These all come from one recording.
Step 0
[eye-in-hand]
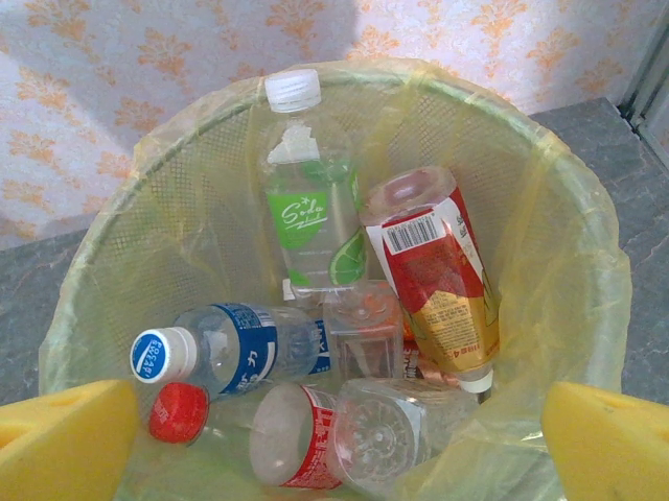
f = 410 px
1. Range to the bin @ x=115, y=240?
It's about 23.8 centimeters away.
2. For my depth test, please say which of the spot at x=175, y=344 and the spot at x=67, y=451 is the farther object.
The spot at x=175, y=344 is further.
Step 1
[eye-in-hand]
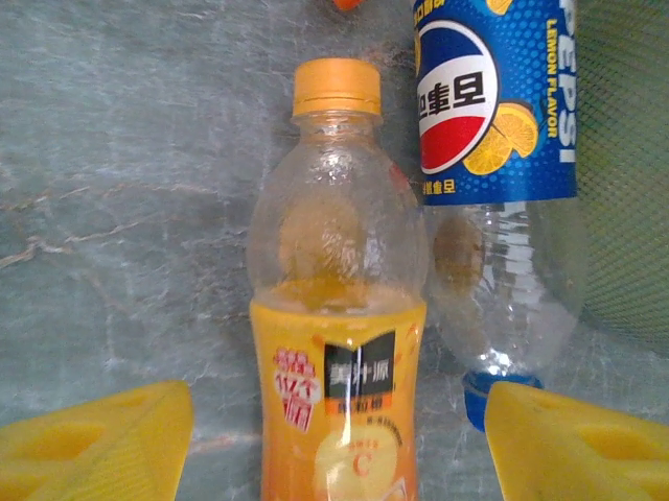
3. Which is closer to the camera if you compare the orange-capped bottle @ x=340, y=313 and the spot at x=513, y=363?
The orange-capped bottle @ x=340, y=313 is nearer.
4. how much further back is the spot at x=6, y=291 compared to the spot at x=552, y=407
By about 7.2 centimeters.
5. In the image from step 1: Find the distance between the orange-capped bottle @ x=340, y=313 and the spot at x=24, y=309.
Best guess: 12.1 centimeters.
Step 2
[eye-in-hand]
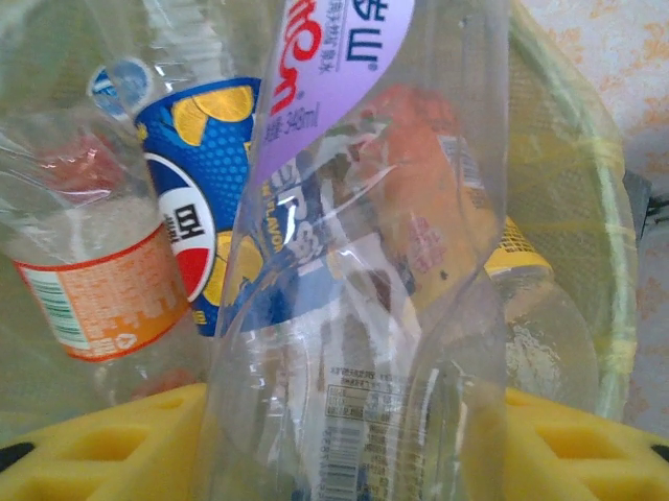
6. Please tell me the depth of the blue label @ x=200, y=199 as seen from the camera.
The blue label @ x=200, y=199 sits about 12.6 centimeters away.
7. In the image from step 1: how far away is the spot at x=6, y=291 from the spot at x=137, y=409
Roughly 11.4 centimeters.
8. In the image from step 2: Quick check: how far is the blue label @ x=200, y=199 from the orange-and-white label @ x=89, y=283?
It's about 4.9 centimeters.
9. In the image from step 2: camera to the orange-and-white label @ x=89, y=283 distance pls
13.5 centimeters, roughly.
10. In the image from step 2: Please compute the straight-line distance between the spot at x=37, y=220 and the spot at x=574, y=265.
Somewhere around 21.0 centimeters.
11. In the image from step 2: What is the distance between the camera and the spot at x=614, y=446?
Estimated at 6.4 centimeters.
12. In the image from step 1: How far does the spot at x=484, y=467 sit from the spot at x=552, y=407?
Close to 16.4 centimeters.
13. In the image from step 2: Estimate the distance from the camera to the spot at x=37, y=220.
The spot at x=37, y=220 sits about 12.8 centimeters away.
